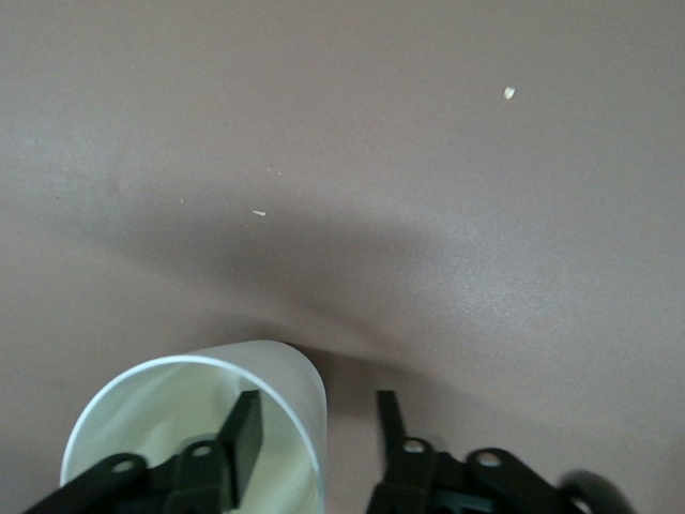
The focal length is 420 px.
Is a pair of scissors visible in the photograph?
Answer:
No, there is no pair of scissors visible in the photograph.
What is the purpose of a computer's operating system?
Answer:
An operating system manages a computer's hardware and provides services that allow programs to run.
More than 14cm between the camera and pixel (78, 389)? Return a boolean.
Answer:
True
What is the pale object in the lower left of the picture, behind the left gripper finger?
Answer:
It is a white cup with its open rim facing the camera.
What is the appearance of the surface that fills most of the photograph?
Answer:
It is a plain, smooth, greyish-brown surface with a few small pale specks on it.
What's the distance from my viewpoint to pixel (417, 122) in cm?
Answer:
Approximately 18.8cm
